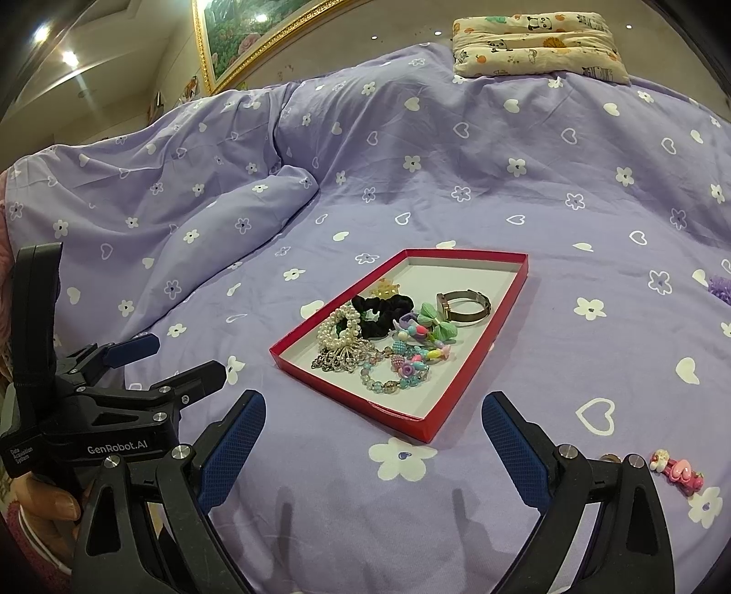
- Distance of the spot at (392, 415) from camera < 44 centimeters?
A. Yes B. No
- A
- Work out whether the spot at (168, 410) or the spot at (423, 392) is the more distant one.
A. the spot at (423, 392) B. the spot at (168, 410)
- A
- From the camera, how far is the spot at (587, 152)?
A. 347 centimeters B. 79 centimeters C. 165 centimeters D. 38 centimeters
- D
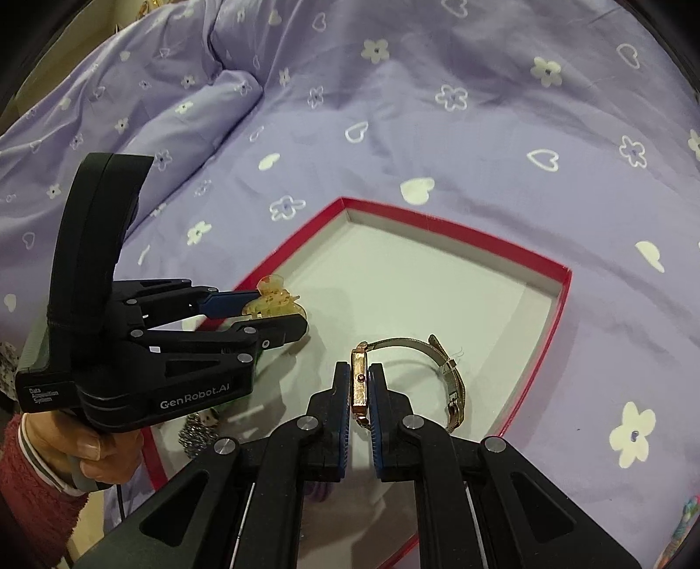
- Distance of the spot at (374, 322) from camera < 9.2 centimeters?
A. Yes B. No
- B
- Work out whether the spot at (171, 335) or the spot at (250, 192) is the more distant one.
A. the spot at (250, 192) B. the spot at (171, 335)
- A
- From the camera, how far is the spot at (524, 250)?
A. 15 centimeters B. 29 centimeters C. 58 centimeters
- A
